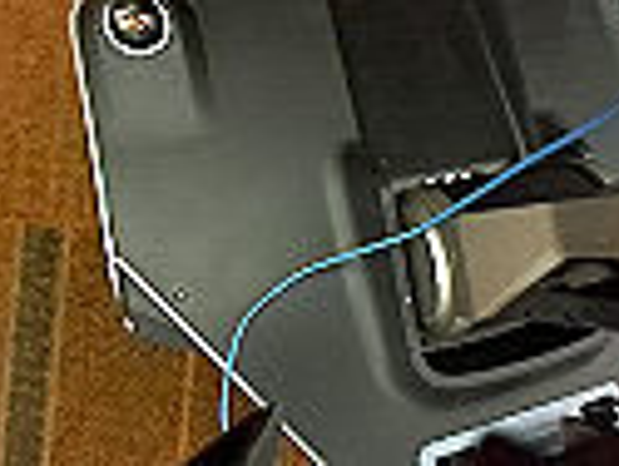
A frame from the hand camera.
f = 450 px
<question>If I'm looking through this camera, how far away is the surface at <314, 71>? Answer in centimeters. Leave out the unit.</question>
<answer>41.7</answer>
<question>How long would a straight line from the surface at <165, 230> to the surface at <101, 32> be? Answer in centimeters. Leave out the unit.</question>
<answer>17.7</answer>
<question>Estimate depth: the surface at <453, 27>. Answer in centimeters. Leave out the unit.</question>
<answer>48.7</answer>
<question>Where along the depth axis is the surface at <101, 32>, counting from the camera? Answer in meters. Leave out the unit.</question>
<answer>0.396</answer>
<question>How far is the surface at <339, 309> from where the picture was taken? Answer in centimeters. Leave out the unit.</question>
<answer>38.8</answer>
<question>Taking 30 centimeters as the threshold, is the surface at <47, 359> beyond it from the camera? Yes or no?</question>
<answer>yes</answer>
